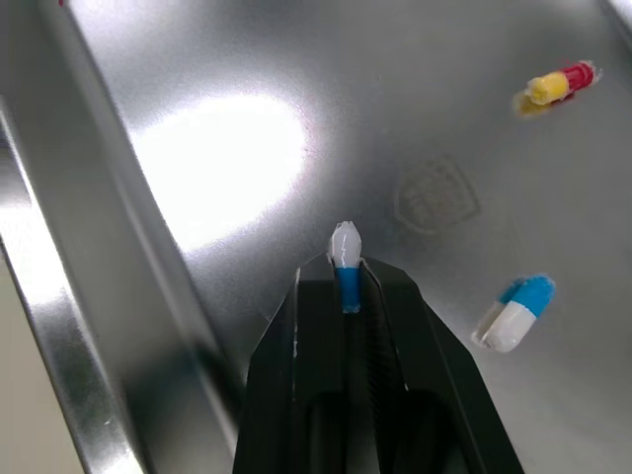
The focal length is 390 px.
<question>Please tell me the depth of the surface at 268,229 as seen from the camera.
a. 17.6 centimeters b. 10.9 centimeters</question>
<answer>b.</answer>
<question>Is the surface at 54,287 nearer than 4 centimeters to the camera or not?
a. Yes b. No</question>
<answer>b.</answer>
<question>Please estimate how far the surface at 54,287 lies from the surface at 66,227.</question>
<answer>1.6 centimeters.</answer>
